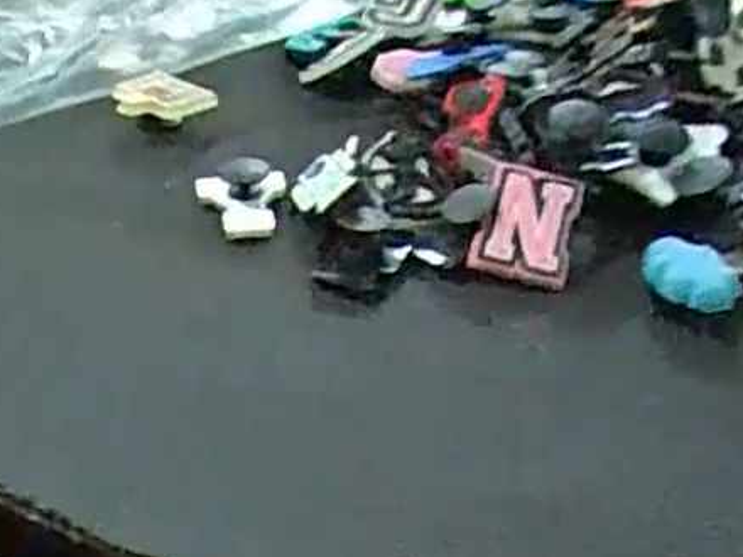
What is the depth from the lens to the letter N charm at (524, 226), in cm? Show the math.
Edge pixels: (542, 170), (514, 281)
Physical size across the view: about 2.4 cm
Size in the image = sqrt((542 - 514)^2 + (281 - 170)^2) = 114 px
Focal length: about 1090 px
Distance = focal length * physical size / size in the image = 1090 * 2.4 / 114 = 22.9 cm
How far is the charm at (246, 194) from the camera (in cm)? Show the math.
Edge pixels: (193, 189), (287, 189)
Physical size across the view: about 2.2 cm
Size in the image = 287 - 193 = 94 px
Distance = focal length * physical size / size in the image = 1090 * 2.2 / 94 = 25.5 cm
